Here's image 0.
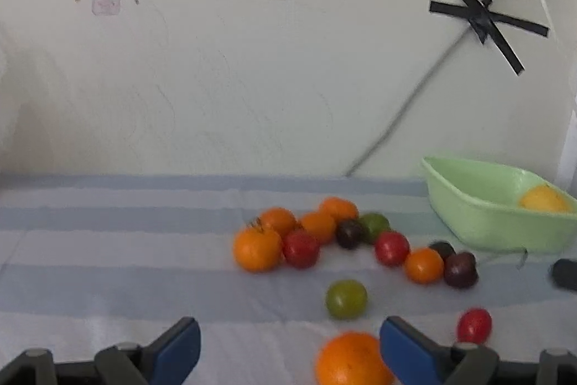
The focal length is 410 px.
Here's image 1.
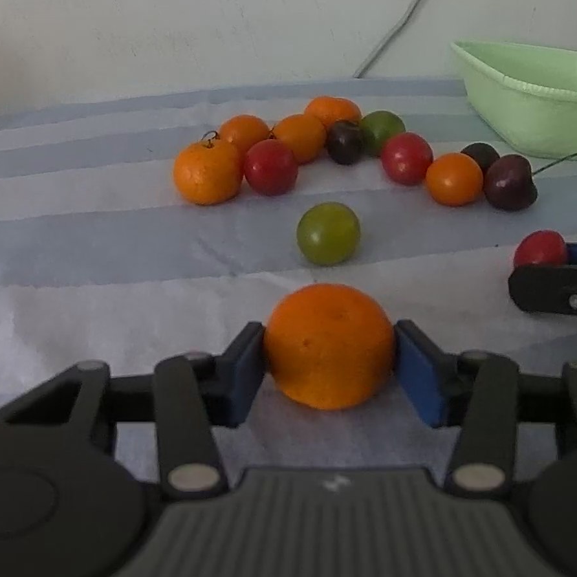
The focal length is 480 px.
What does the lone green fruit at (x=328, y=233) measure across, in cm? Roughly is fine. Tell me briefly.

Just about 3 cm.

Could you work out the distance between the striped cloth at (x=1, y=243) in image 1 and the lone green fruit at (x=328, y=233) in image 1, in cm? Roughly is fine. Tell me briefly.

Somewhere around 17 cm.

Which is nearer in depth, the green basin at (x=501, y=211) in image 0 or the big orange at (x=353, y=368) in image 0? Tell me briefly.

The big orange is closest.

